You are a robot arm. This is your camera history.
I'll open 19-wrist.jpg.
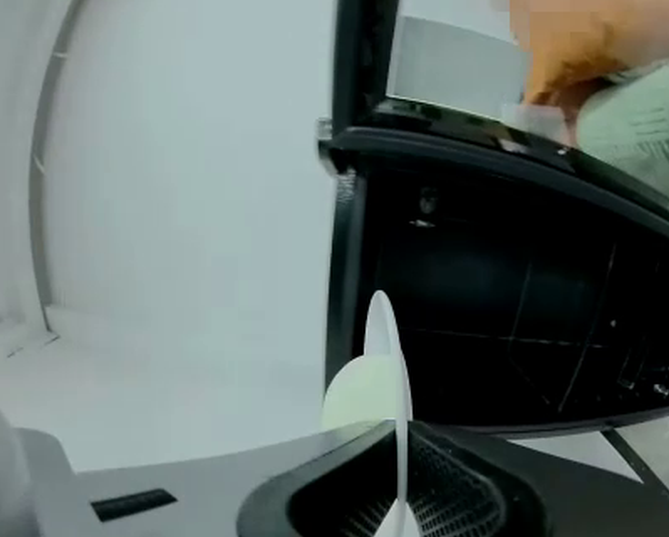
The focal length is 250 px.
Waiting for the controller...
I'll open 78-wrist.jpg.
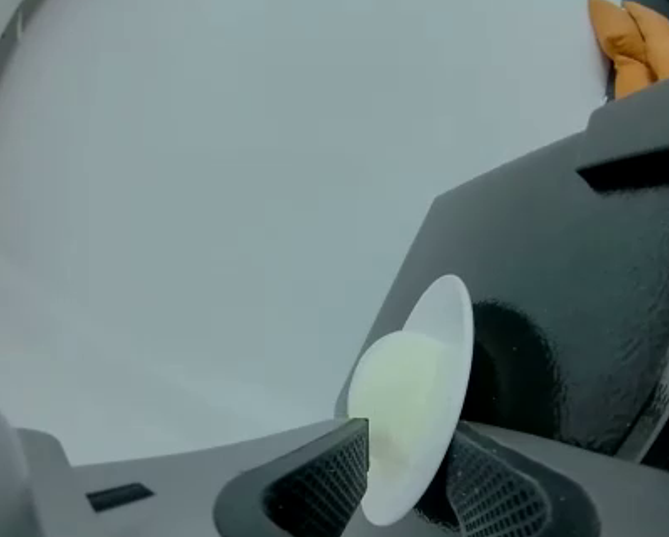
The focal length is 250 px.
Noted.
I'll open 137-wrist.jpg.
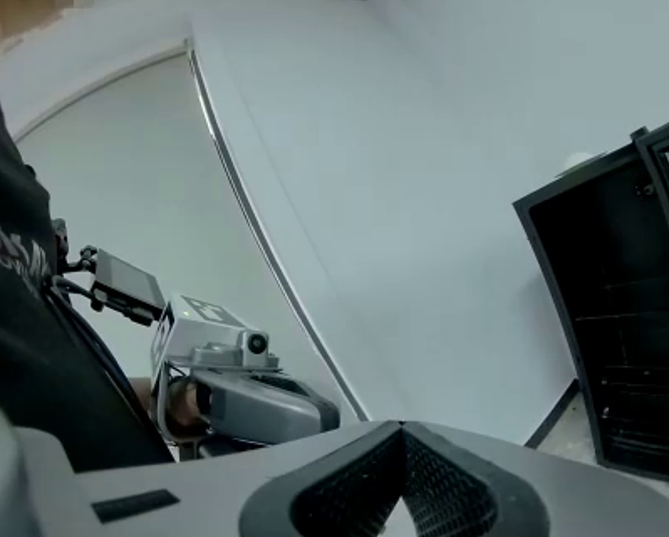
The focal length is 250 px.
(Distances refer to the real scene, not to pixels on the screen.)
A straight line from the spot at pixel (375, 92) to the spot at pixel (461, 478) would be 115.7 centimeters long.
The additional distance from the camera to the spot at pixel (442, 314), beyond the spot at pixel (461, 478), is 71.0 centimeters.
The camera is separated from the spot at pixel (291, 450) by 7.5 centimeters.
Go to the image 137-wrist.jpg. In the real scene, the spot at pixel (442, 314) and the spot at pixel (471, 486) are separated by 78.4 centimeters, point to point.
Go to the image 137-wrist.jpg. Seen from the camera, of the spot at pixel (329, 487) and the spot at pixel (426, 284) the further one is the spot at pixel (426, 284).
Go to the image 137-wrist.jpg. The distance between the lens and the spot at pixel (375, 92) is 91.9 centimeters.
